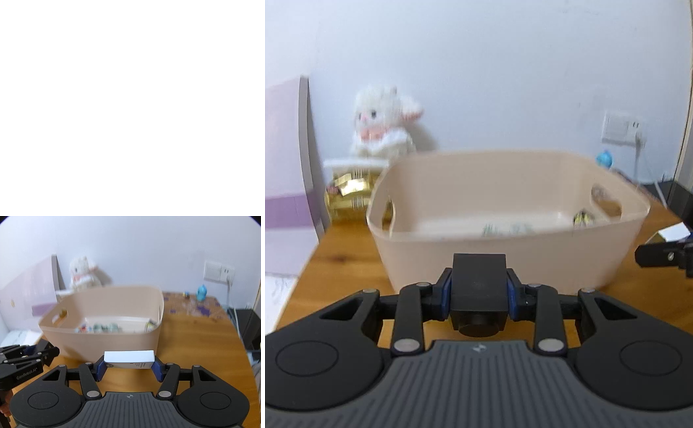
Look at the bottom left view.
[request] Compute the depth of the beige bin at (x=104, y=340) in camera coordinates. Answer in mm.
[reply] 199
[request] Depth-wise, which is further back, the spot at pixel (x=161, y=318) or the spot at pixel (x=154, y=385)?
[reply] spot at pixel (x=154, y=385)
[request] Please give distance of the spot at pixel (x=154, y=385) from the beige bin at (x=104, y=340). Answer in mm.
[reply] 136
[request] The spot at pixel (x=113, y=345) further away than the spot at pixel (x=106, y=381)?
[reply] no
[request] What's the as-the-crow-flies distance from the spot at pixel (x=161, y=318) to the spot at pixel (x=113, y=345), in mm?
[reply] 93
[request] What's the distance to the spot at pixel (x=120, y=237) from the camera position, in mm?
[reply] 427
